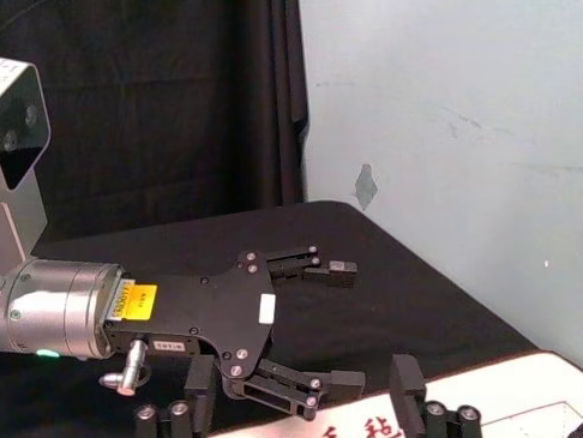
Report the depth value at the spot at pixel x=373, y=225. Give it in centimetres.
Roughly 69.4 centimetres from the viewpoint.
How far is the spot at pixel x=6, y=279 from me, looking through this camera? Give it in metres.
Roughly 0.247 metres.
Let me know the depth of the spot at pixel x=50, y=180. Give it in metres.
The camera is 0.734 metres from the spot at pixel x=50, y=180.
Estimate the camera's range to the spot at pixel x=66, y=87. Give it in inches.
Its depth is about 28.0 inches.
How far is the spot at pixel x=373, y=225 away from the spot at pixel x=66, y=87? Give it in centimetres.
Somewhere around 50.8 centimetres.
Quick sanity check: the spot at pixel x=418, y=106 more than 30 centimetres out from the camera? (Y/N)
Y.
